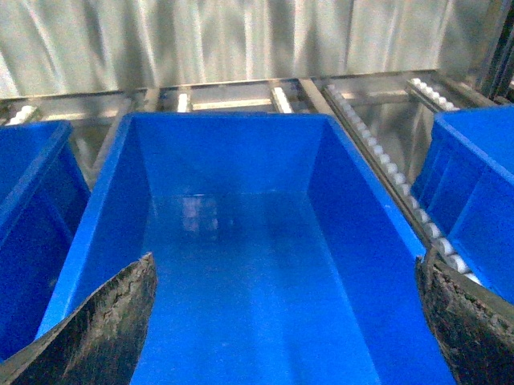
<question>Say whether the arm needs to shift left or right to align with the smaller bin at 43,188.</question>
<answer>left</answer>
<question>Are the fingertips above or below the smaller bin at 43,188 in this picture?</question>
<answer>below</answer>
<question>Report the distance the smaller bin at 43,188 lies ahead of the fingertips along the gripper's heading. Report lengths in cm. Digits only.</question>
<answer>26.5</answer>
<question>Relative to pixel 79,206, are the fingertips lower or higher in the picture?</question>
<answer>lower</answer>
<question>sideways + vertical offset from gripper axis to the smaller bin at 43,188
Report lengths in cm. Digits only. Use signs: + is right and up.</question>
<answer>-27.1, -11.7</answer>
